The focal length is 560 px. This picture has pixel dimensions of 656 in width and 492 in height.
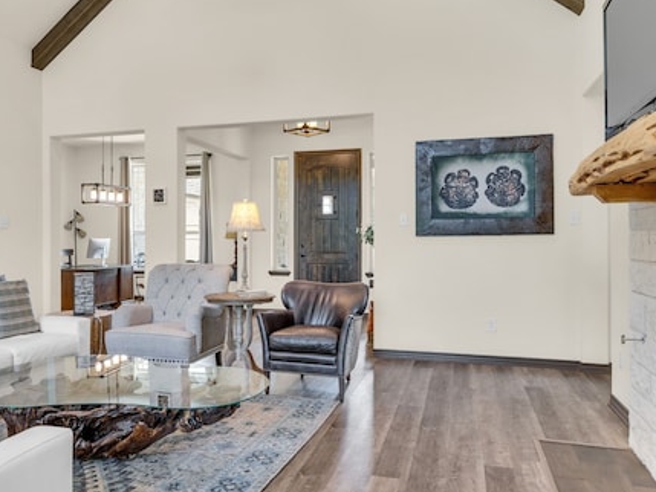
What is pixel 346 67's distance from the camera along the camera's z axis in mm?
5436

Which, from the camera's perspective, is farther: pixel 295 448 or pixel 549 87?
pixel 549 87

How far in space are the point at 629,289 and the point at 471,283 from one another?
6.26ft

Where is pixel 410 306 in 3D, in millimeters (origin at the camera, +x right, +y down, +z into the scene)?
(766, 568, 5353)

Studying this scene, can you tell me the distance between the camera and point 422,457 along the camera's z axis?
289cm

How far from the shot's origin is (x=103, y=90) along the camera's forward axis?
6.08 m

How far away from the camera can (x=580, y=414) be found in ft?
12.1

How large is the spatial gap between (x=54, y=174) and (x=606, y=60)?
5.64 metres

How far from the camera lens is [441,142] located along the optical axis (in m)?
5.23

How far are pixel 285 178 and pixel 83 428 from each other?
21.3 ft

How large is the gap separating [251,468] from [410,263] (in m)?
3.06

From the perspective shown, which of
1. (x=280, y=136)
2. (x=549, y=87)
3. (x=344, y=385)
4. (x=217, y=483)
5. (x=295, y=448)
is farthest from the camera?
(x=280, y=136)

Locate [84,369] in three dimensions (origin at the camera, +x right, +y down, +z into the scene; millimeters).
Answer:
(-1337, 676, 3001)

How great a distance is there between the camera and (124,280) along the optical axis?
767cm

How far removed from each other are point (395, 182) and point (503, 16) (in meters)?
1.73

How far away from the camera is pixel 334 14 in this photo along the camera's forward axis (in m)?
5.45

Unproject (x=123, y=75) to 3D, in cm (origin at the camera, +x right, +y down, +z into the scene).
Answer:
(-226, -188, 602)

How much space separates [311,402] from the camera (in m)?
3.80

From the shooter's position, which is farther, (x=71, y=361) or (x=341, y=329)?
(x=341, y=329)

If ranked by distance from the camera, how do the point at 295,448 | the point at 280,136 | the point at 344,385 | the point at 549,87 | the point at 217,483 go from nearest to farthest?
1. the point at 217,483
2. the point at 295,448
3. the point at 344,385
4. the point at 549,87
5. the point at 280,136

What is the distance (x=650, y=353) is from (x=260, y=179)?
21.9 feet

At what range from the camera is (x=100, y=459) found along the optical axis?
265 centimetres

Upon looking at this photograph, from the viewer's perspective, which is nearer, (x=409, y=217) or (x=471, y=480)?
(x=471, y=480)
